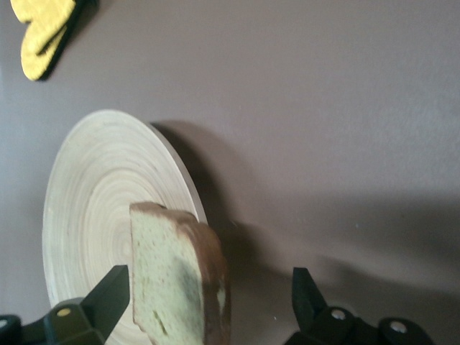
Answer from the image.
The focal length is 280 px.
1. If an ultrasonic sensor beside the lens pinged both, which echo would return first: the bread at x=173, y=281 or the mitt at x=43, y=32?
The bread
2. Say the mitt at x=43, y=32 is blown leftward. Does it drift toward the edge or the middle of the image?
The edge
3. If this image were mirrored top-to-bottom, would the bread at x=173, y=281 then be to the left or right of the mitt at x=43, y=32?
Right
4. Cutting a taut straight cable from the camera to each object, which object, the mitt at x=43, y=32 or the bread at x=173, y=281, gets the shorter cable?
The bread
